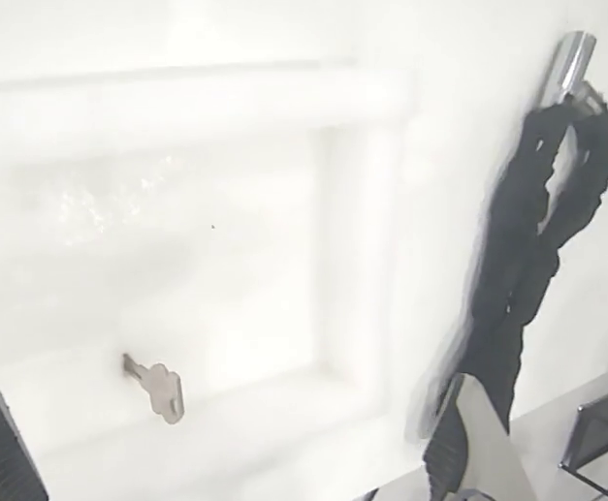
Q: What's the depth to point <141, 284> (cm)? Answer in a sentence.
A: It's about 18.4 centimetres away.
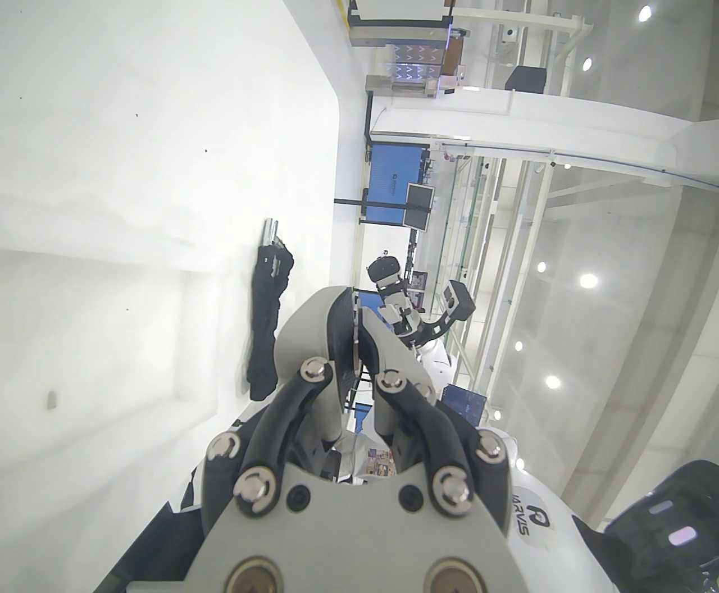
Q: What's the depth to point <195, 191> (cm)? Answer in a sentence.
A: It's about 26.1 centimetres away.
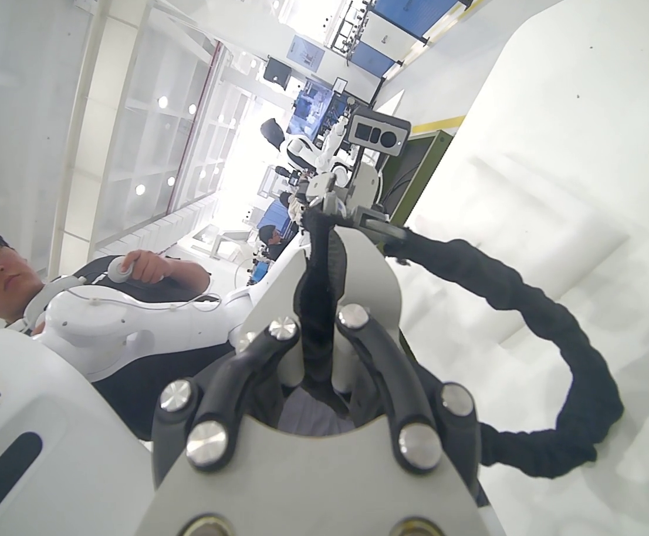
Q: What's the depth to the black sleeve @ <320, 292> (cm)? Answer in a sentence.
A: It's about 12.3 centimetres away.
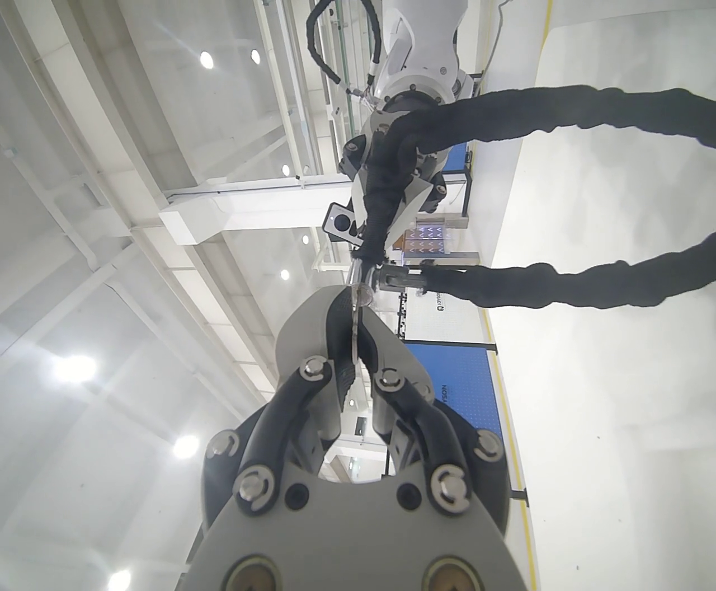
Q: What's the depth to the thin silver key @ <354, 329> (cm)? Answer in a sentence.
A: It's about 12.0 centimetres away.
